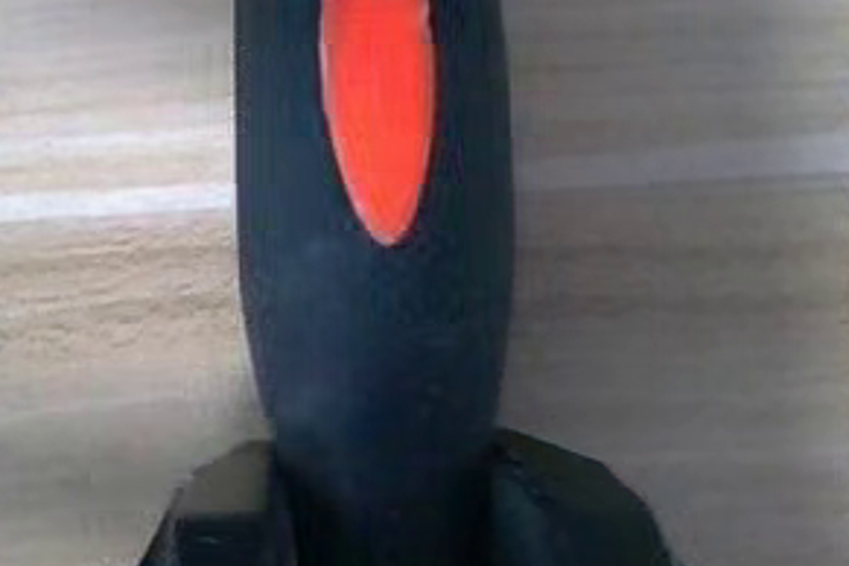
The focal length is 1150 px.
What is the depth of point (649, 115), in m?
0.113
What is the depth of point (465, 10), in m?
0.093
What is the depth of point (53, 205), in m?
0.116
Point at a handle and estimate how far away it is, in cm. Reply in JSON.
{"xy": [371, 36], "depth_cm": 9.0}
